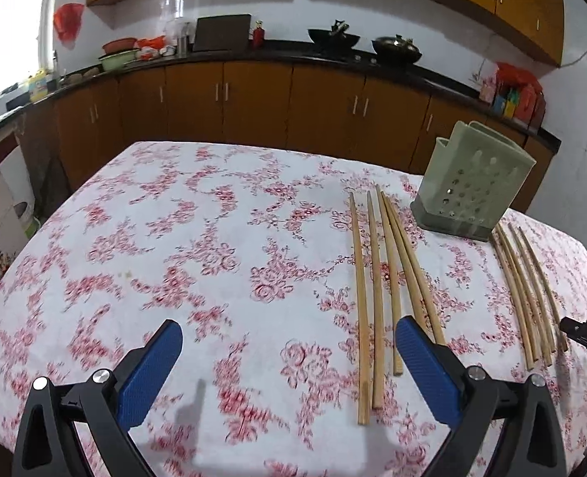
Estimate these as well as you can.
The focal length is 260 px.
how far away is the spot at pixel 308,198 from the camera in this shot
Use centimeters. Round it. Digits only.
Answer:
31
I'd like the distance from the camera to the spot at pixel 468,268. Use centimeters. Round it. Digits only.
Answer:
25
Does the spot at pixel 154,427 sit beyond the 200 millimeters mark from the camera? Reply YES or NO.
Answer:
NO
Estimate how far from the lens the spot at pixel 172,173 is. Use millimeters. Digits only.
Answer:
330
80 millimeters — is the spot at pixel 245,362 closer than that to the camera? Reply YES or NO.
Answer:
NO
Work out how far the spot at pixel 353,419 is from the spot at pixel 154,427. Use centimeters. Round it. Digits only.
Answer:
13
